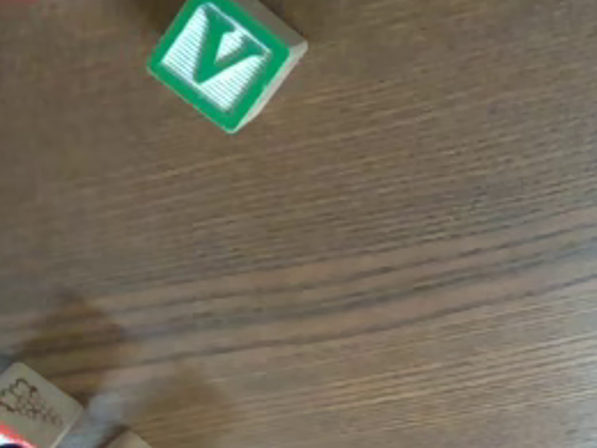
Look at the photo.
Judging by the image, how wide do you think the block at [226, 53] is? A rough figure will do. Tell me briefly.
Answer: 33 millimeters wide.
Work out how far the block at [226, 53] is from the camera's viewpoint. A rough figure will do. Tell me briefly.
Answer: 202 millimeters from the camera.
